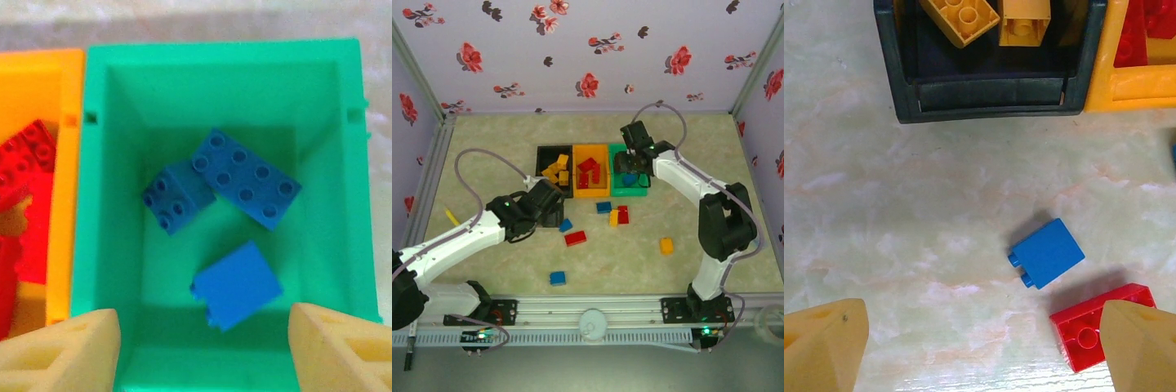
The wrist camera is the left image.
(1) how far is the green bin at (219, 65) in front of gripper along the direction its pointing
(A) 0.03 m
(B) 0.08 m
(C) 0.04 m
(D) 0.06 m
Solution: B
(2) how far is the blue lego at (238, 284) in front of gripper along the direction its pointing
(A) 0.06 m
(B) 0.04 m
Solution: A
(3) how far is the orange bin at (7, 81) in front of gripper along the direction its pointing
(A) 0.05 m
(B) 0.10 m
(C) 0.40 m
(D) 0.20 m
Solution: B
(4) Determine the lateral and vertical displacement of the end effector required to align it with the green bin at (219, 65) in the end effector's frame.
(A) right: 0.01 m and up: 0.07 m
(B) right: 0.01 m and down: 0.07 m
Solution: A
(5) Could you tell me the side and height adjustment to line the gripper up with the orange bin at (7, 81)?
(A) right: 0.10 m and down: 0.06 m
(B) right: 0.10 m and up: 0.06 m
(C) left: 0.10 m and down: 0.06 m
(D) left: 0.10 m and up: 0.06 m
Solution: D
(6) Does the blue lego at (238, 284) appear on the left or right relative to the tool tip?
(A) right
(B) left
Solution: A
